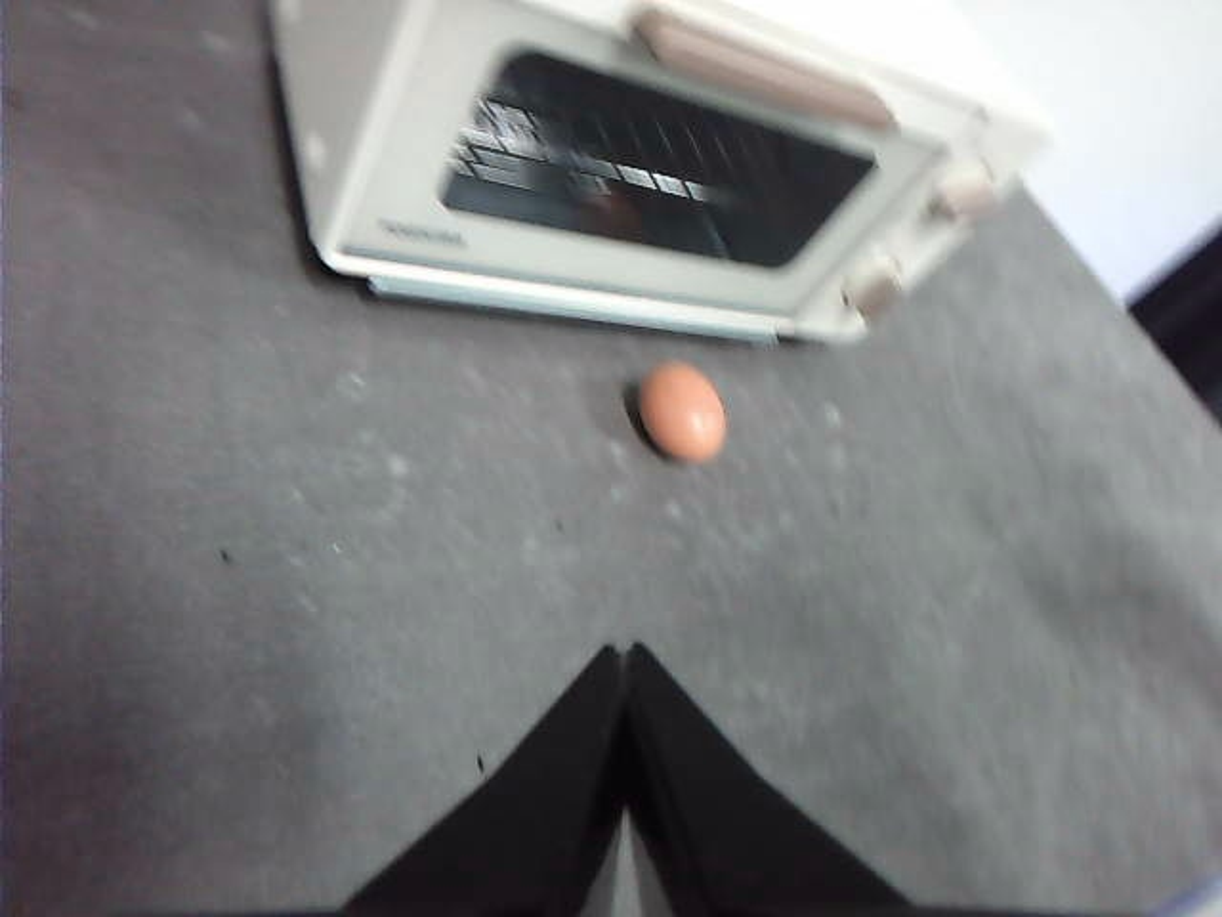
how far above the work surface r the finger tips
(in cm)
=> 21.4 cm.
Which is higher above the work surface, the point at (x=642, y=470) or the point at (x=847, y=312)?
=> The point at (x=847, y=312).
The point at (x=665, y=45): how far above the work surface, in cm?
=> 19.0 cm.
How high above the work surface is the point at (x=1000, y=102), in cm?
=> 20.7 cm.
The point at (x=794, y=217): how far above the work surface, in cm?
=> 11.0 cm.
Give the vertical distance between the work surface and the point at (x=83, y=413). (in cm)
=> 0.0 cm.
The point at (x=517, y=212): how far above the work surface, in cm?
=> 7.8 cm.
